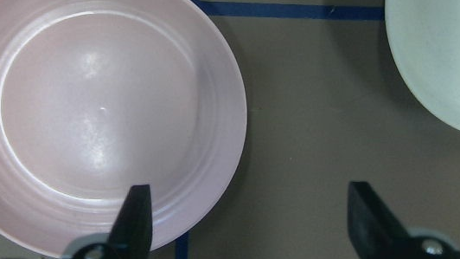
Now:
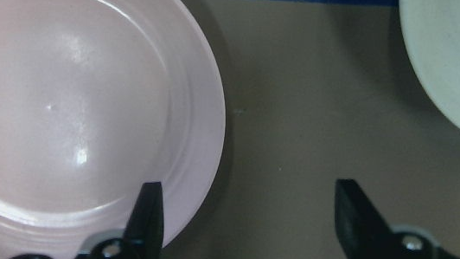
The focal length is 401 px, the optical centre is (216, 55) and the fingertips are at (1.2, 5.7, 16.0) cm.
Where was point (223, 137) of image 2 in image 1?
[245, 132]
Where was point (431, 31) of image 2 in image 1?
[412, 39]
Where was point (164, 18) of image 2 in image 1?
[195, 34]
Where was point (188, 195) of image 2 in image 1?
[215, 181]
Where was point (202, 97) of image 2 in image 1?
[227, 98]
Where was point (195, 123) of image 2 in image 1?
[221, 120]
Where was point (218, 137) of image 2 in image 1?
[240, 131]
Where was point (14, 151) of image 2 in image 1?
[68, 148]
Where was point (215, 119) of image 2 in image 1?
[238, 116]
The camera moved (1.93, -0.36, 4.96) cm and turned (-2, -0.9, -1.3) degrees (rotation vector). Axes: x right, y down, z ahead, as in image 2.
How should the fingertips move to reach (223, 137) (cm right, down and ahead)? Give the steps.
In image 1: (245, 132)
Lens distortion: small
With the camera's turn undone = (245, 132) rotated by (2, 0.9, 1.3) degrees = (250, 118)
Disparity in x = 250 - 223 = 27 px
Pixels from centre = 250 - 216 = 34 px
Depth = (focal length * move right - pixels from centre * move ahead) / disparity = (401 * 1.93 - 34 * 4.96) / 27 = (773.93 - 168.64) / 27 = 605.29 / 27 = 22.4 cm
Right of the camera = (x - centre x) * depth / focal length = (223 - 216) * 22.4 / 401 = 0.4 cm
Down from the camera = (y - centre y) * depth / focal length = (137 - 55) * 22.4 / 401 = 4.6 cm
Offset = (right, down, depth) - fingertips = (0.4, 4.6, 22.4) - (1.2, 5.7, 16.0) = (-0.8, -1.1, 6.4) cm
Between the fingers? no
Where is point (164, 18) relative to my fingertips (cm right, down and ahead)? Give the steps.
In image 1: (195, 34)
Lens distortion: small
With the camera's turn undone = (195, 34) rotated by (2, 0.9, 1.3) degrees = (202, 20)
Disparity in x = 202 - 164 = 38 px
Pixels from centre = 202 - 216 = -14 px
Depth = (focal length * move right - pixels from centre * move ahead) / disparity = (401 * 1.93 - (-14) * 4.96) / 38 = (773.93 - (-69.44)) / 38 = 843.37 / 38 = 22.2 cm
Right of the camera = (x - centre x) * depth / focal length = (164 - 216) * 22.2 / 401 = -2.9 cm
Down from the camera = (y - centre y) * depth / focal length = (18 - 55) * 22.2 / 401 = -2.0 cm
Offset = (right, down, depth) - fingertips = (-2.9, -2.0, 22.2) - (1.2, 5.7, 16.0) = (-4.1, -7.7, 6.2) cm
Between the fingers? no
